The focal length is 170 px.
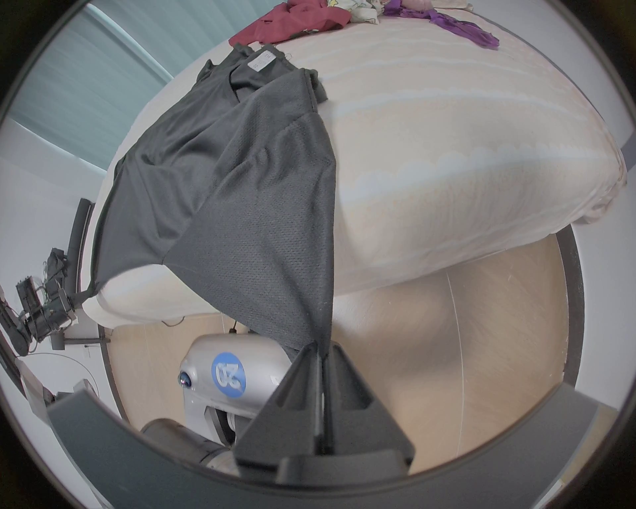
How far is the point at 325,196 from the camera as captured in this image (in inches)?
4.04

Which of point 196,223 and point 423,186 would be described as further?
point 196,223

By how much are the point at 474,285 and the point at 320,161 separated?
57.0cm

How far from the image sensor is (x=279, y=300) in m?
0.10

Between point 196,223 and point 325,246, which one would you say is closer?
point 325,246

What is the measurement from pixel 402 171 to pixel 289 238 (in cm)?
8.4

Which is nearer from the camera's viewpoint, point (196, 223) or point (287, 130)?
point (287, 130)

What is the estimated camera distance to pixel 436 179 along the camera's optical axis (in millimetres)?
93

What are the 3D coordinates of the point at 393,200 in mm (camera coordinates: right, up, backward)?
(48, 34, -101)

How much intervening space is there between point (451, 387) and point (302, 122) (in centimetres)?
69.2

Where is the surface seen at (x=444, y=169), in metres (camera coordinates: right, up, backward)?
(0.085, 0.057, -0.091)

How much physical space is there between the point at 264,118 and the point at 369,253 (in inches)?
5.36

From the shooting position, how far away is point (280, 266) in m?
0.11

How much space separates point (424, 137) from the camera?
0.305ft

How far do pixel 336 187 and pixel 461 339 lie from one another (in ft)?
1.87

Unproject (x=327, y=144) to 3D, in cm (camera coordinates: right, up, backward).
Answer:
(0.7, 7.4, -10.4)

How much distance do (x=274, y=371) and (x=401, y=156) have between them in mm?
341

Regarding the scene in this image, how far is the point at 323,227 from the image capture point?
10.2cm

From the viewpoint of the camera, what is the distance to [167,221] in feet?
0.46

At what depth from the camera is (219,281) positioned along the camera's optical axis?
12.0 cm

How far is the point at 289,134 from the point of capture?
106 mm
